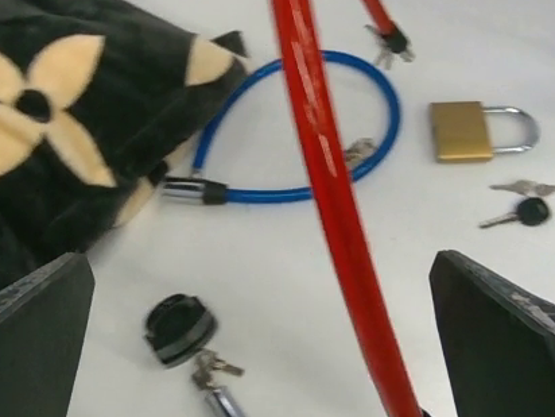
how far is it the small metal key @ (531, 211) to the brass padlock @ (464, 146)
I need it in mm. approximately 84 mm
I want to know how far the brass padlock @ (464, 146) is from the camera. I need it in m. approximately 0.550 m
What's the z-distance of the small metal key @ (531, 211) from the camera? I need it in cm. approximately 52.0 cm
